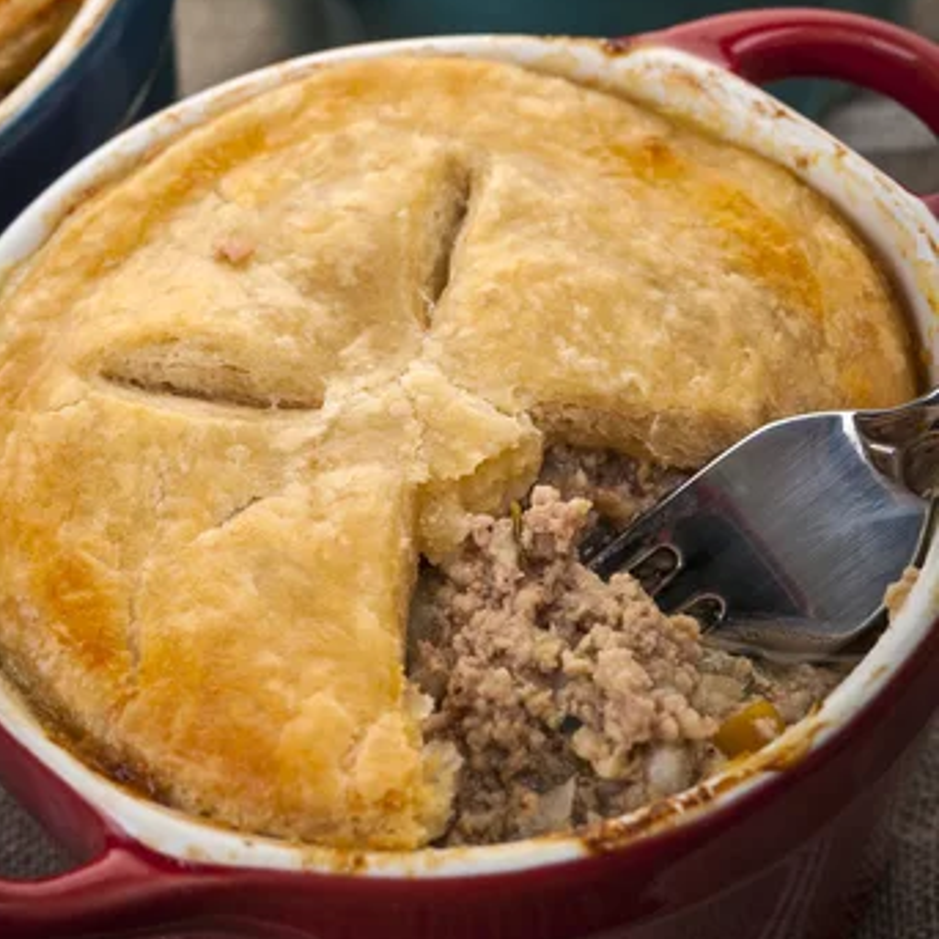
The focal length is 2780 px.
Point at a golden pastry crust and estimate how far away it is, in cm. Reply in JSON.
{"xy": [355, 410], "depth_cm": 29.6}
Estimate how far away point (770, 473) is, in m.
0.289
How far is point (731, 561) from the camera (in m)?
0.290
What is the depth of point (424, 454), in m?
0.291
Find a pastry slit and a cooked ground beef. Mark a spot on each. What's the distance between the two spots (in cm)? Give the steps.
Pastry slit: pixel (207, 393), depth ≈ 30.6 cm
Cooked ground beef: pixel (580, 665), depth ≈ 27.9 cm
Offset in the image plane ≈ 4.7 cm
Depth offset = 30.6 - 27.9 = 2.7 cm
Straight-line distance = √(offset in the image plane² + depth offset²) = √(4.7² + 2.7²) = 5.4 cm
